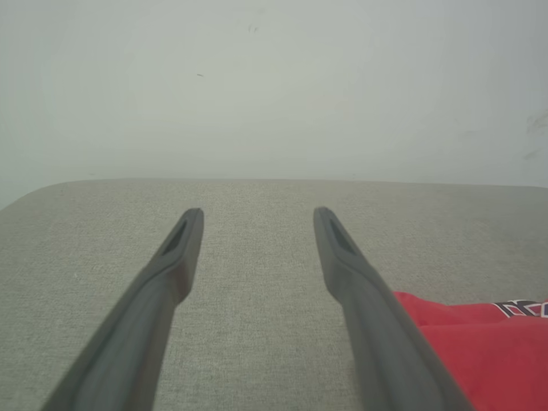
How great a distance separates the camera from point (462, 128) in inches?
26.47

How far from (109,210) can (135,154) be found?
11.91 inches

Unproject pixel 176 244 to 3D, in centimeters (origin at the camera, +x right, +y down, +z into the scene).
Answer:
(-3.1, 1.2, 8.8)

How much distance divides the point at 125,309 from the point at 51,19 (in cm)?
68.8

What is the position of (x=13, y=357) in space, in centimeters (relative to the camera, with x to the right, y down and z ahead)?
(-19.8, 11.6, 20.1)

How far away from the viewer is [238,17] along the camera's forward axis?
518 millimetres

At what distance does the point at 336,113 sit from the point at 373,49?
14.5 cm

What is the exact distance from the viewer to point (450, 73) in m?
0.605

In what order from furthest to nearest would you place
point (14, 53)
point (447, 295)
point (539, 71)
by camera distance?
point (539, 71), point (14, 53), point (447, 295)

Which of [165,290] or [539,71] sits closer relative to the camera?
[165,290]

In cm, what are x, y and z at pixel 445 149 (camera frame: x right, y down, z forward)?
(42.9, -14.0, 69.8)

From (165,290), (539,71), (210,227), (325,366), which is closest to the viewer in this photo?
(165,290)

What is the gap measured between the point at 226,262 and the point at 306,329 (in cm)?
10.8

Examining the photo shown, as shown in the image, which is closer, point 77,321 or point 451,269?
point 77,321

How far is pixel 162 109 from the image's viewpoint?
59.3 centimetres

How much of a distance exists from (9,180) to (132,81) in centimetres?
40.7

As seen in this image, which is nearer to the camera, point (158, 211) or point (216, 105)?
point (158, 211)

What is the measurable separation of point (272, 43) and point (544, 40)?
0.607 meters

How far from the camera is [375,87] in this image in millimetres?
606

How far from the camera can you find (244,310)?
0.250 metres

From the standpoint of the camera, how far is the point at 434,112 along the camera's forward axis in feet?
2.122

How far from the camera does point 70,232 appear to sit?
1.090 feet

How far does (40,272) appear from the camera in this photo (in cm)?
27.4
